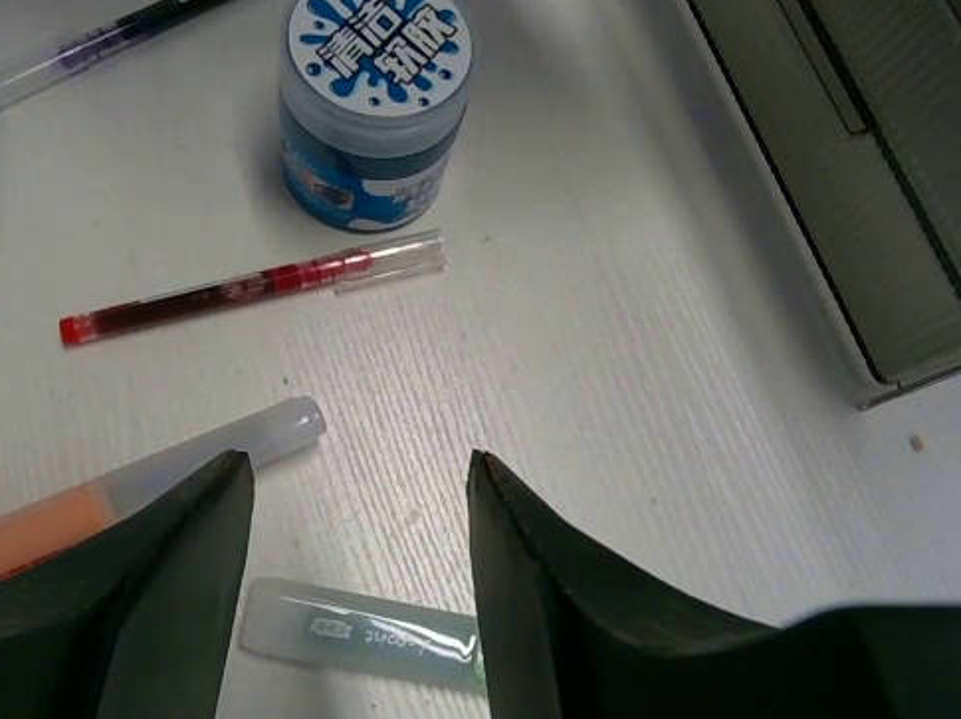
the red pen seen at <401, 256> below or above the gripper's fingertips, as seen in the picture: above
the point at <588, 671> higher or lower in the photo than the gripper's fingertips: lower
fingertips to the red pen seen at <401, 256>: 0.158 metres
